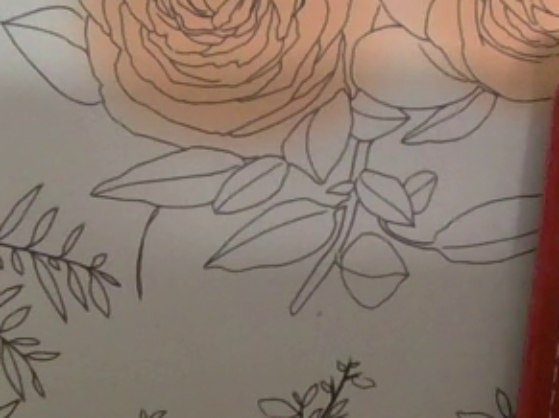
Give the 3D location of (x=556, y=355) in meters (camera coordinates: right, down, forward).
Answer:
(0.035, 0.019, 0.092)

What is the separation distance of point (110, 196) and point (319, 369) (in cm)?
3.6

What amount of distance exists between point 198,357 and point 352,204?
0.093ft

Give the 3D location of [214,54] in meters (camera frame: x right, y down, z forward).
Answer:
(-0.008, -0.020, 0.100)

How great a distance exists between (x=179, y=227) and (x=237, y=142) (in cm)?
1.3

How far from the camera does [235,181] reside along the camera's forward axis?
100 mm

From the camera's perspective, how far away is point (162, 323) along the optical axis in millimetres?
100

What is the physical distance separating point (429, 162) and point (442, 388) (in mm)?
30

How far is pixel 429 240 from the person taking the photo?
0.099 metres

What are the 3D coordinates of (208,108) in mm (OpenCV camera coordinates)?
(-9, -13, 100)

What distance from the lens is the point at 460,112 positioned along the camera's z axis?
3.91 inches

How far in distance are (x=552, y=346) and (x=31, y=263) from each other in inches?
2.66

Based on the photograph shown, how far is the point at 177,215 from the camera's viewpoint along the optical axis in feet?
0.327

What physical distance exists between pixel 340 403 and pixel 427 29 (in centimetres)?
5.1

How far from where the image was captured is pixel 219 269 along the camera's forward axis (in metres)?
0.100

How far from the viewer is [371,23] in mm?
100

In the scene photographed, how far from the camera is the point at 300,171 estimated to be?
100 mm

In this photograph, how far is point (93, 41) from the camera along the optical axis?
3.95 inches
